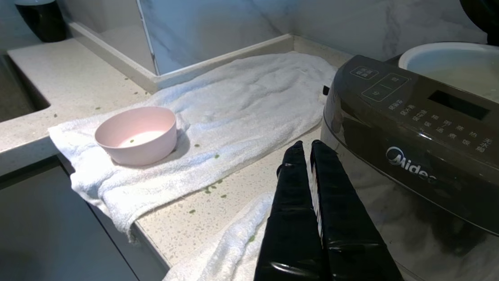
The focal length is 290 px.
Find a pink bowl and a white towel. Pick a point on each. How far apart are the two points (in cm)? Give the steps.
Pink bowl: pixel (148, 127), depth: about 49.7 cm
White towel: pixel (248, 105), depth: about 58.5 cm
Offset across the image: about 16.9 cm
Depth offset = 58.5 - 49.7 = 8.8 cm
Total distance = sqrt(offset across the image^2 + depth offset^2) = sqrt(16.9^2 + 8.8^2) = 19.1 cm
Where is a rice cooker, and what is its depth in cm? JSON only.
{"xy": [449, 128], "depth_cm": 19.7}
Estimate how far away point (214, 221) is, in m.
0.38
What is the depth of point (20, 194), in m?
0.52
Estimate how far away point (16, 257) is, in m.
0.57
